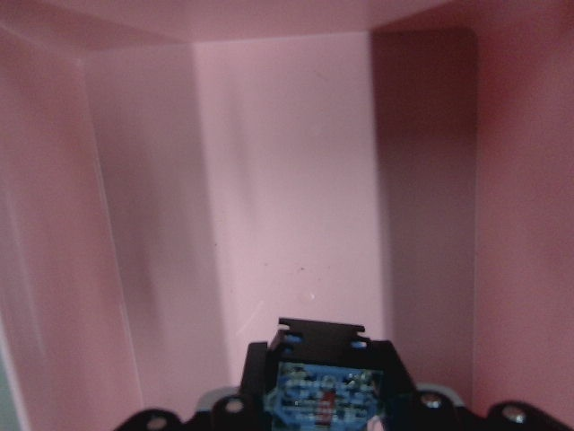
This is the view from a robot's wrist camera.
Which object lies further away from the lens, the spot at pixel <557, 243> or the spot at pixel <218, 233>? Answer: the spot at pixel <218, 233>
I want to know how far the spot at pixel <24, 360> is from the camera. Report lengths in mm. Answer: 161 mm
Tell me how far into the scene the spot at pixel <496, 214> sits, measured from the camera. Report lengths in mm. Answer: 234 mm
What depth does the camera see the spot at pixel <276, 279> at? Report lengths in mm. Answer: 247 mm
